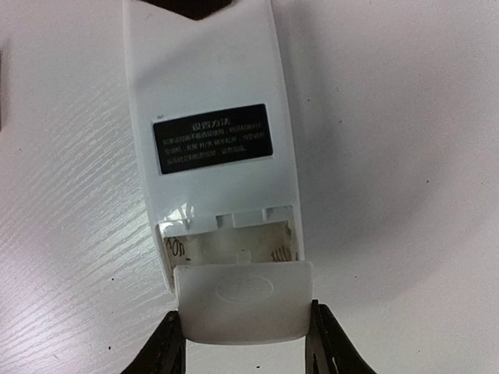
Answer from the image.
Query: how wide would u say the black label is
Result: 0.017 m
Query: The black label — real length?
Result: 0.037 m
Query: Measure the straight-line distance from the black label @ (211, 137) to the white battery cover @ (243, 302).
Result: 0.054 m
